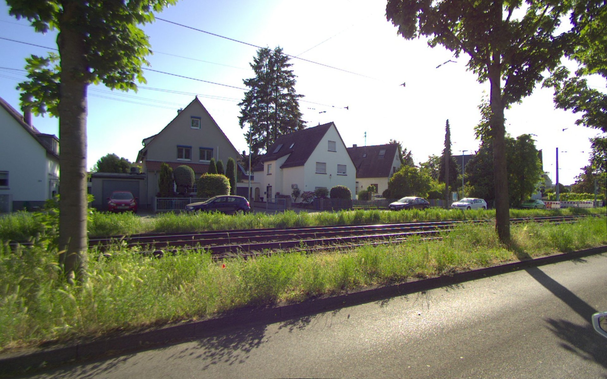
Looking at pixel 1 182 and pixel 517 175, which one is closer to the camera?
pixel 1 182

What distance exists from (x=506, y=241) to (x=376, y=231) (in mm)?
5586

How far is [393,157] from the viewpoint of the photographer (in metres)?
51.8

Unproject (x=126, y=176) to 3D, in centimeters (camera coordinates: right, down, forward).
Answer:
(-1443, -117, 2508)

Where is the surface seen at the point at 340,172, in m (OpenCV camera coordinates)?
(4.30, -2.28, 38.45)

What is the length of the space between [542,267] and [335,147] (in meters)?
32.0

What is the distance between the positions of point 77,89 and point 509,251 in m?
8.72

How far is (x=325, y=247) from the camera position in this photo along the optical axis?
852 cm

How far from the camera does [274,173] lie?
3757cm

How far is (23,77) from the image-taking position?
3.70m

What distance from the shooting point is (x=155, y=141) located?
88.5 feet

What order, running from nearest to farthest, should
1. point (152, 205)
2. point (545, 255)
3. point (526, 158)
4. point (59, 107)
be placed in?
point (59, 107)
point (545, 255)
point (152, 205)
point (526, 158)

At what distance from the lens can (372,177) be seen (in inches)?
1968

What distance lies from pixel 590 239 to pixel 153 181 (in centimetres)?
2666

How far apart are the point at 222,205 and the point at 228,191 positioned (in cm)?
501

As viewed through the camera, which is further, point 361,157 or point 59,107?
point 361,157

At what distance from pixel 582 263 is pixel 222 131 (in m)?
27.6

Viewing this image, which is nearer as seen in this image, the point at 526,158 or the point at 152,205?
the point at 152,205

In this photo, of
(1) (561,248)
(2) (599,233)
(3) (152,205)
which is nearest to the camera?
(1) (561,248)

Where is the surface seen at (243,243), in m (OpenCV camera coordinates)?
(-1.98, 1.56, 9.84)

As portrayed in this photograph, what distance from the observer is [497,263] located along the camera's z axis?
6358 millimetres

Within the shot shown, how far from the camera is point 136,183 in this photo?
25.5 m

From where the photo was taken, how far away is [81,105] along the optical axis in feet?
13.1
